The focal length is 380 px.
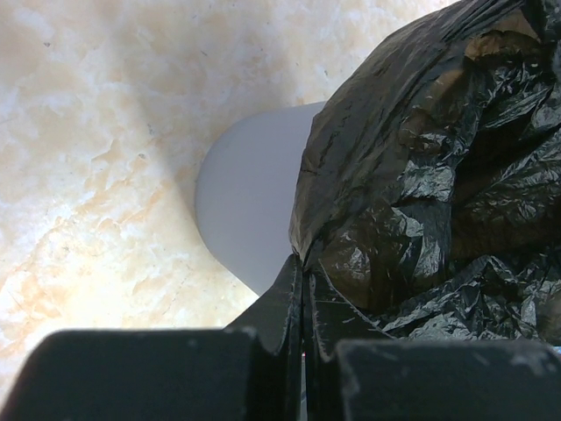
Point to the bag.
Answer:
(469, 158)

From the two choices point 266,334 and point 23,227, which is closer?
point 266,334

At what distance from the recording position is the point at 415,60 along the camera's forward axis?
0.482 feet

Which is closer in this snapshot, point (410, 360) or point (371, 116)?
point (410, 360)

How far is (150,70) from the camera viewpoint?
0.347 meters

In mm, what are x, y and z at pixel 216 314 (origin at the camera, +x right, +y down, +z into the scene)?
(-71, 117, 433)

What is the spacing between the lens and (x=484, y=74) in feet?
0.504

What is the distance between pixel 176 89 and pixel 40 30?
0.110m

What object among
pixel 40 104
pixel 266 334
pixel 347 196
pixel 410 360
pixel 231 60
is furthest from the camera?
pixel 231 60

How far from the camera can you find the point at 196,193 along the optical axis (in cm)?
39.2

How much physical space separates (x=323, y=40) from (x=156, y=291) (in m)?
0.341

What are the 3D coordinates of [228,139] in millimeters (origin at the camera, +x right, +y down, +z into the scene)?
(-51, -71, 381)

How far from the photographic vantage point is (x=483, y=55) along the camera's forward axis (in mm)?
152

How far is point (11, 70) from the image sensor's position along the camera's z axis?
0.962ft

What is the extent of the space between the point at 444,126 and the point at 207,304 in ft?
1.121

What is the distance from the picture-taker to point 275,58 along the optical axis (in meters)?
0.417

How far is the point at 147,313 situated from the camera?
38.7 cm

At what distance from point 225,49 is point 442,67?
0.287 m
